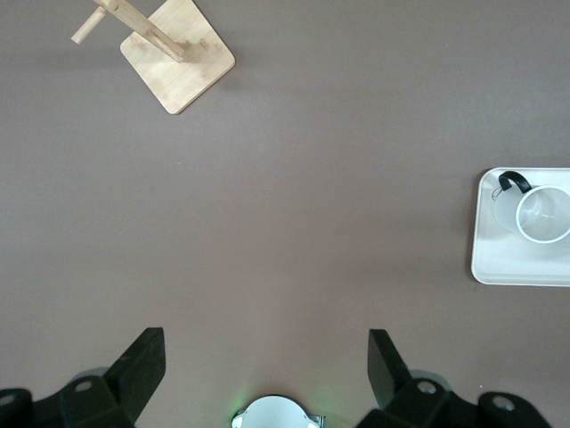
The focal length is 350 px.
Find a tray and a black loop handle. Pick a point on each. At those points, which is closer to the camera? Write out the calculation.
Tray: pixel (505, 259), depth: about 65.0 cm
Black loop handle: pixel (515, 177), depth: about 57.4 cm
Depths: 57.4 < 65.0
Answer: black loop handle
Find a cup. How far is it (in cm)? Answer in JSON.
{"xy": [531, 211], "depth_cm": 63.3}
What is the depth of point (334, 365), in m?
0.715
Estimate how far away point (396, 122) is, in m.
0.630
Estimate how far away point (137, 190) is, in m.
0.689
